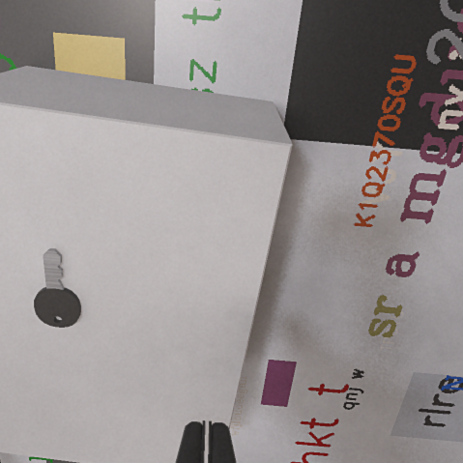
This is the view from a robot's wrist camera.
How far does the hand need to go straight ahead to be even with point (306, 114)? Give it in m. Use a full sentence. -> Looking down the gripper's axis, the fingertips are behind point (306, 114) by 0.193 metres.
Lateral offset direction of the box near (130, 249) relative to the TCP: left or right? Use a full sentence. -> With respect to the fingers, the box near (130, 249) is located on the left.
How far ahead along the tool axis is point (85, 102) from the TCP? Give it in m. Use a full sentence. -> Measured along the approach axis, the fingertips are short of point (85, 102) by 0.118 metres.
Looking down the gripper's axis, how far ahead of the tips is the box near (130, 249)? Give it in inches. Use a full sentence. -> The forward distance from the fingertips along the gripper's axis to the box near (130, 249) is 3.8 inches.
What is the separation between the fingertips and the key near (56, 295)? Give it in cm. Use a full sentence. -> Measured from the fingertips, the key near (56, 295) is 12.2 centimetres away.
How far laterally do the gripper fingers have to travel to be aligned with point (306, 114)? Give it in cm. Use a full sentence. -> I need to move sideways to line up with point (306, 114), and the move is 5.4 centimetres to the right.
